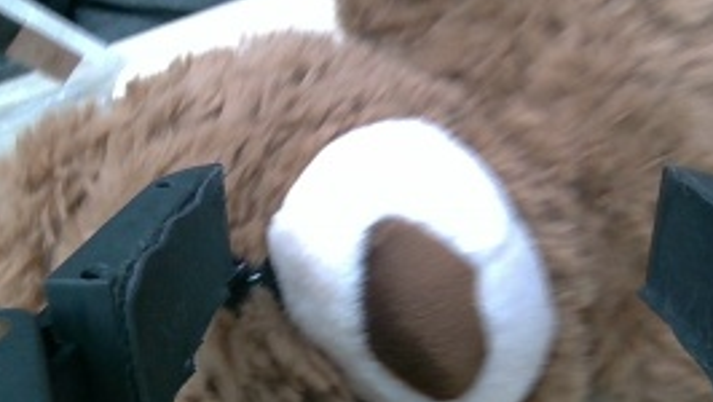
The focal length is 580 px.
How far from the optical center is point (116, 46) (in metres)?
0.351

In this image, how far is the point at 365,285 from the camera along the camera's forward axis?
5.14 inches

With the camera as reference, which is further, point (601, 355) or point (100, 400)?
point (601, 355)

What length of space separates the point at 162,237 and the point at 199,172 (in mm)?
22

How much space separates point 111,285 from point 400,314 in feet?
0.244

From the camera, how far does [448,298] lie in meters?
0.131

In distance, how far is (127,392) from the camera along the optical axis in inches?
2.82

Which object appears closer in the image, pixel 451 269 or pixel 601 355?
pixel 451 269

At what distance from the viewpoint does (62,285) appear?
0.069m

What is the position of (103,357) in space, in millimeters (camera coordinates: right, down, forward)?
(-30, 18, 71)

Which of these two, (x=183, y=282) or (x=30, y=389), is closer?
(x=30, y=389)

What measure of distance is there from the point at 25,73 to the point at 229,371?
0.256 metres

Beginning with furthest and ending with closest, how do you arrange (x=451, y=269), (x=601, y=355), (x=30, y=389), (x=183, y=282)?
(x=601, y=355) → (x=451, y=269) → (x=183, y=282) → (x=30, y=389)

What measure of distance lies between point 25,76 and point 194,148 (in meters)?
0.211

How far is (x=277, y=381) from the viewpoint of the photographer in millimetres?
135

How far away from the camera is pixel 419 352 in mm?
131

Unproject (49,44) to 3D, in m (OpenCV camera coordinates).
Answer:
(-0.153, -0.079, 0.294)

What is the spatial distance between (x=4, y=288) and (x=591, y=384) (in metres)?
0.169

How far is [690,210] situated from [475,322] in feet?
0.183

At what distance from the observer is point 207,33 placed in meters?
0.339

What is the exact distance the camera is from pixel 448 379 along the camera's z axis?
0.133m

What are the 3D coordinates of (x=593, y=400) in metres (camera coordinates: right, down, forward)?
(0.075, 0.063, 0.181)

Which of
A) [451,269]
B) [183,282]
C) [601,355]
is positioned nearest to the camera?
[183,282]
